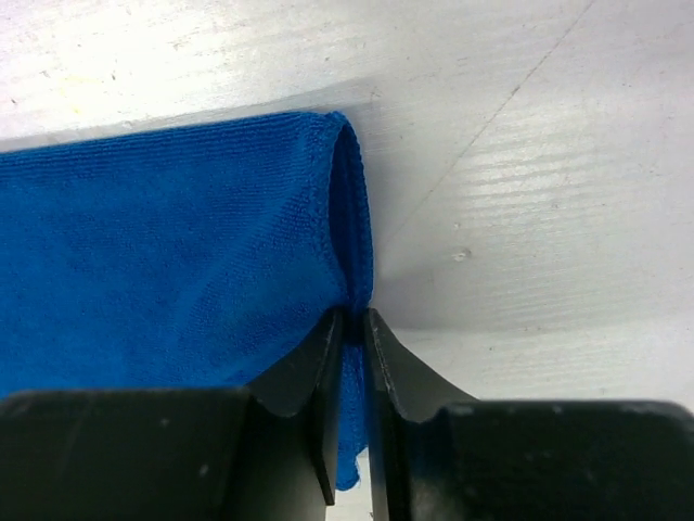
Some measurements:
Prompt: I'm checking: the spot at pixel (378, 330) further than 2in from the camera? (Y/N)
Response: Y

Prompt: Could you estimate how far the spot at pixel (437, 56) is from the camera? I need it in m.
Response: 0.111m

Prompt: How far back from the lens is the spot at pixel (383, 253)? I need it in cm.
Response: 14.1cm

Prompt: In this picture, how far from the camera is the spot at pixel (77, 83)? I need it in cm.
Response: 12.5cm

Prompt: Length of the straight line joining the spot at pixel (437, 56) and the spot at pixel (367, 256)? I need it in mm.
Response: 60mm

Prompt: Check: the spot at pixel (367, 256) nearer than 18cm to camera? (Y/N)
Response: Y

